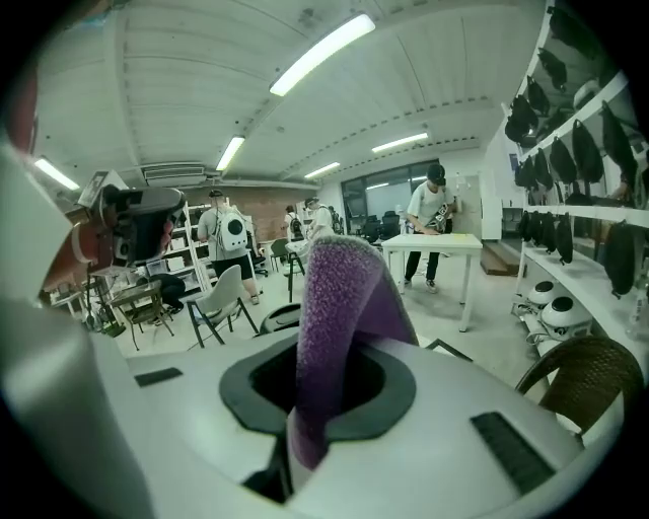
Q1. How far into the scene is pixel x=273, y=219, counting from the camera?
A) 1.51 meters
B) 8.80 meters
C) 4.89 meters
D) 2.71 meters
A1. C

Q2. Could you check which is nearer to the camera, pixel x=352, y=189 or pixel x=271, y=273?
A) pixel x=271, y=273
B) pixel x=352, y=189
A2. A

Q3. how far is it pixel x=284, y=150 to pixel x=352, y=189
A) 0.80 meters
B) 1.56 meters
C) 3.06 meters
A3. C

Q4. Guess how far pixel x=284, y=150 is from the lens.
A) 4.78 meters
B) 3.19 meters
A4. B

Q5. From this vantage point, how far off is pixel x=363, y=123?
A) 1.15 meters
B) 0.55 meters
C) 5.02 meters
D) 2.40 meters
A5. D

